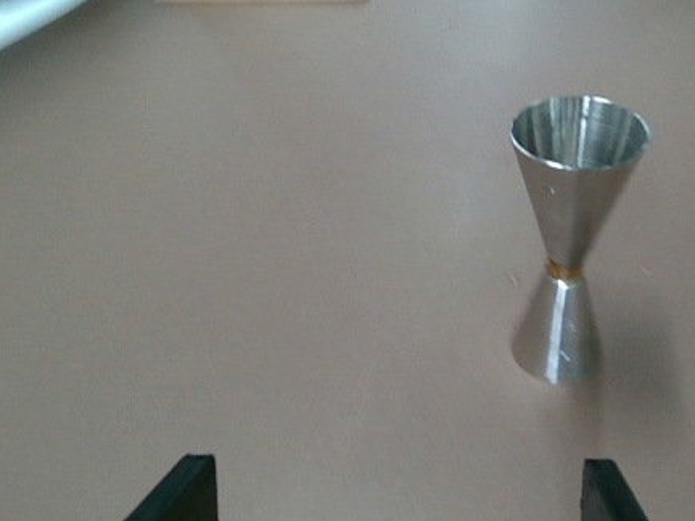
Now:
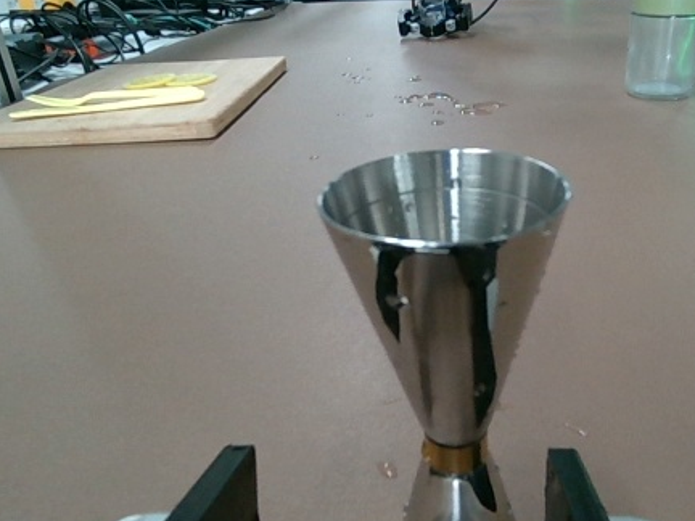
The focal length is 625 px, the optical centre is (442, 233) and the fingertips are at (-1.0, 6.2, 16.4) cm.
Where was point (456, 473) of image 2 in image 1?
[564, 281]
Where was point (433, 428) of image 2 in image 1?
[552, 253]
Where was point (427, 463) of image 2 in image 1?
[548, 271]
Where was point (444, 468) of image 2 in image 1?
[557, 276]
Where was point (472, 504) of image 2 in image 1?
[572, 300]
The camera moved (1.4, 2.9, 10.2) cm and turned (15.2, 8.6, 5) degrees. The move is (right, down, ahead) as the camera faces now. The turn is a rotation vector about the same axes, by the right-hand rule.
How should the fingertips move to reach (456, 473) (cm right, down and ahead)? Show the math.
In image 1: (564, 281)
Lens distortion: small, but there's too little parallax to triangulate reliably
Depth by eye ≈ 14.5 cm
Right of the camera = (x - centre x) · depth / focal length = (456 - 442) · 14.5 / 625 = 0.3 cm
Down from the camera = (y - centre y) · depth / focal length = (473 - 233) · 14.5 / 625 = 5.6 cm
From the fingertips = (right, down, depth) - fingertips = (0.3, 5.6, 14.5) - (-1.0, 6.2, 16.4) = (1.3, -0.6, -1.9) cm
If I closed now, would that point be between the fingertips? yes
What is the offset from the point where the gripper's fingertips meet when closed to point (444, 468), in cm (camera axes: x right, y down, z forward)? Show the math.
In image 1: (557, 276)
Lens distortion: small, but there's too little parallax to triangulate reliably
Depth by eye ≈ 14.5 cm
Right of the camera = (x - centre x) · depth / focal length = (444 - 442) · 14.5 / 625 = 0.0 cm
Down from the camera = (y - centre y) · depth / focal length = (468 - 233) · 14.5 / 625 = 5.5 cm
From the fingertips = (right, down, depth) - fingertips = (0.0, 5.5, 14.5) - (-1.0, 6.2, 16.4) = (1.0, -0.7, -1.9) cm
If I closed now, would that point be between the fingertips? yes
